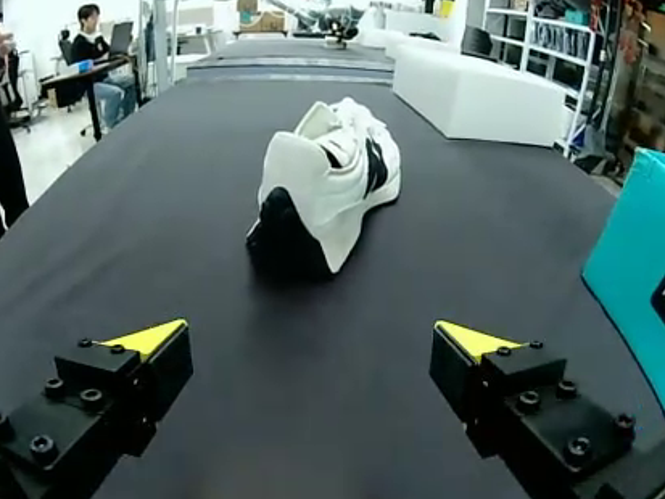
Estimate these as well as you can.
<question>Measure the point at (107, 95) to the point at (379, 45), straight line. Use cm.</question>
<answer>220 centimeters</answer>
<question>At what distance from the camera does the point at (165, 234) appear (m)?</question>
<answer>0.32 meters</answer>
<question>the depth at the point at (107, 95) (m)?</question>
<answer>2.03 meters</answer>
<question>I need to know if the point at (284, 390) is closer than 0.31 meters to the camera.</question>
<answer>yes</answer>
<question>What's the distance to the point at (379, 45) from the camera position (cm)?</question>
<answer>221 centimeters</answer>
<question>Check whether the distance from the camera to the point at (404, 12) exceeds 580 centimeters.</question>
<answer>no</answer>
